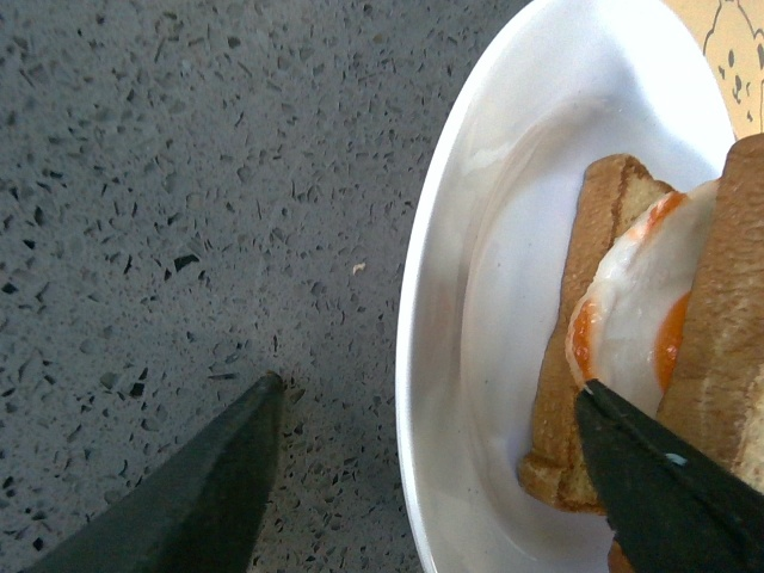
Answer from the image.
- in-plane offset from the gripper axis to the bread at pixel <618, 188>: right by 6.6 cm / up by 2.3 cm
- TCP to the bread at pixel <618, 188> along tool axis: 6.8 cm
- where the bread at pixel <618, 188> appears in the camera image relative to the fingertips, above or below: above
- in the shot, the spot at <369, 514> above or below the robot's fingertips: below
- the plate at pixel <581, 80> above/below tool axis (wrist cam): up by 5.5 cm
